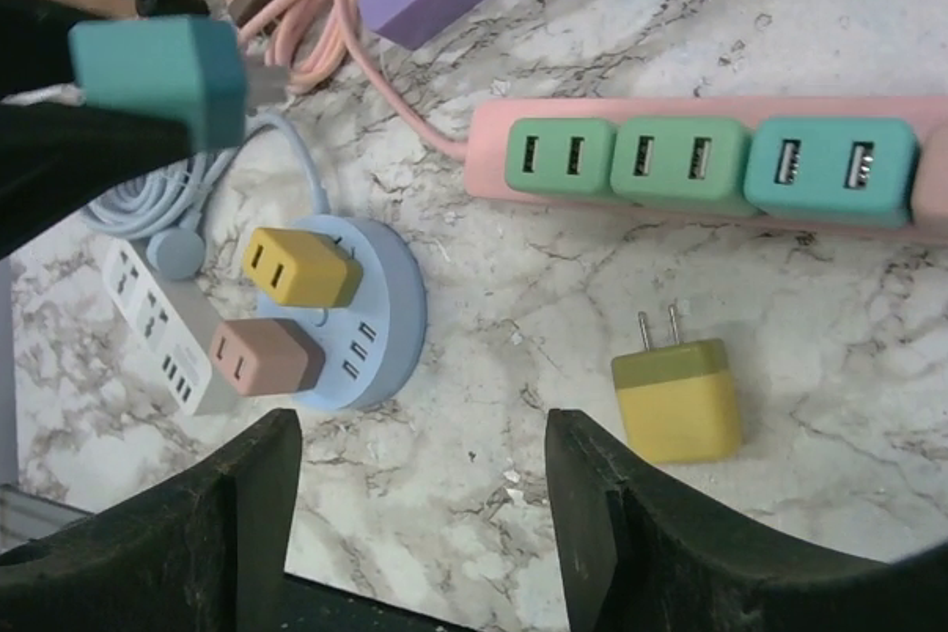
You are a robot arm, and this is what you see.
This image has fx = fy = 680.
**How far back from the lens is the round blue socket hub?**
approximately 355 millimetres

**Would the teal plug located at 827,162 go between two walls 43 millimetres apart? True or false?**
true

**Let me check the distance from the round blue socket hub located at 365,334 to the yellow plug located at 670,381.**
approximately 161 millimetres

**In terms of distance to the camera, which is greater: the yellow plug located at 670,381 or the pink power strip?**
the pink power strip

